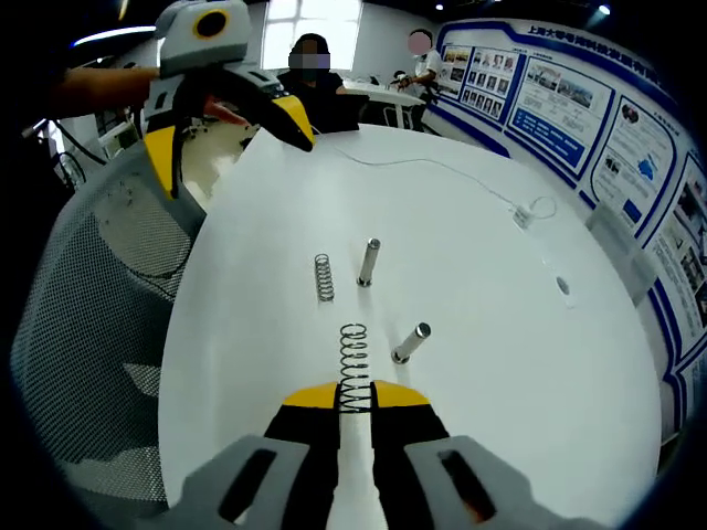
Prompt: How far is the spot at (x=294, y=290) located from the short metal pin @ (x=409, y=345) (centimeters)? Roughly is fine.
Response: They're about 13 centimetres apart.

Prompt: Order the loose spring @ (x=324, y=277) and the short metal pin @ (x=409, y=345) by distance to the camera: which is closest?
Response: That's the short metal pin.

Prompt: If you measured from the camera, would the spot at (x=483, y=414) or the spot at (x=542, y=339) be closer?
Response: I'd say the spot at (x=483, y=414).

